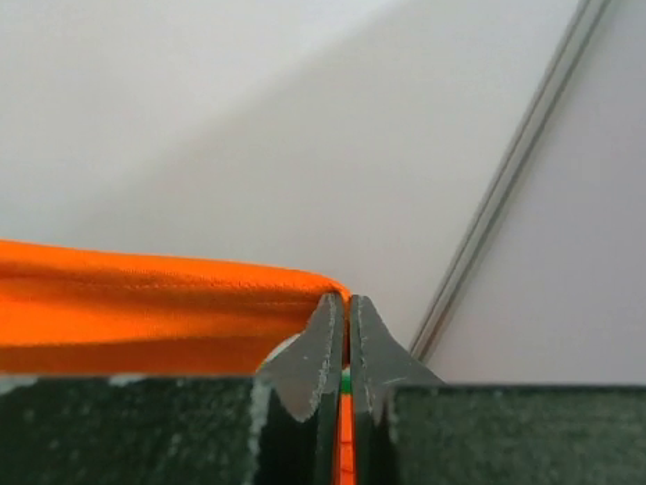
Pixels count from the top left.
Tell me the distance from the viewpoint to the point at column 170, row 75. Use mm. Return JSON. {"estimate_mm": 698}
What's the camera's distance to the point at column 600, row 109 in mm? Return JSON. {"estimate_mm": 624}
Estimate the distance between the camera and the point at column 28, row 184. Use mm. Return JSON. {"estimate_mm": 793}
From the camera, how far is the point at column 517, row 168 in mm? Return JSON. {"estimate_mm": 759}
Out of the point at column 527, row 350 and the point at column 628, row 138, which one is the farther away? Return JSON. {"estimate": "point at column 527, row 350"}
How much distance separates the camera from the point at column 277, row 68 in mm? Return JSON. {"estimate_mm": 691}
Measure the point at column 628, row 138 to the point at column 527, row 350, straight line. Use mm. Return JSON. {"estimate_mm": 284}
